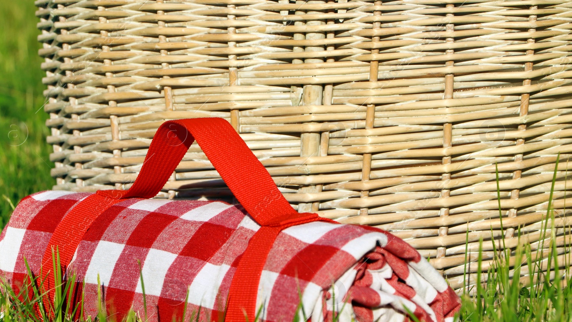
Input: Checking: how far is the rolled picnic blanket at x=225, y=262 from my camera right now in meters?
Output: 0.571m
